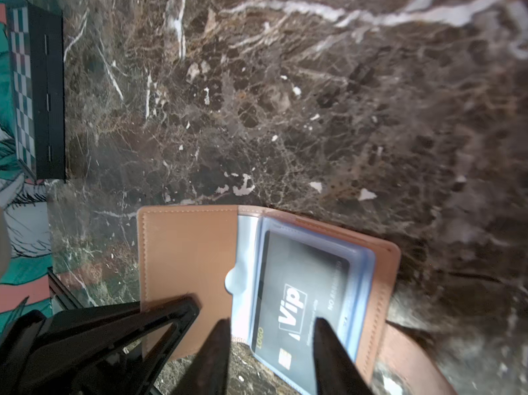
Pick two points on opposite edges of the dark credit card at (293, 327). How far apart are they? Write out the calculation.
Real size ≈ 8.5 cm
Edges: (285, 374), (308, 245)
Apparent size = √((308 - 285)² + (374 - 245)²) = 131 px
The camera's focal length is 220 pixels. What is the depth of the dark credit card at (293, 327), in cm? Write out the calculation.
Depth = focal length × real size / apparent size = 220 × 8.5 / 131 = 14.3 cm
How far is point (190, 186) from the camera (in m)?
0.20
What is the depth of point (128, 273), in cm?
28.8
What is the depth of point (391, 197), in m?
0.11
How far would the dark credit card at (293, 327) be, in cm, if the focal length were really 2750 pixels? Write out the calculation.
Depth = focal length × real size / apparent size = 2750 × 8.5 / 131 = 178.4 cm
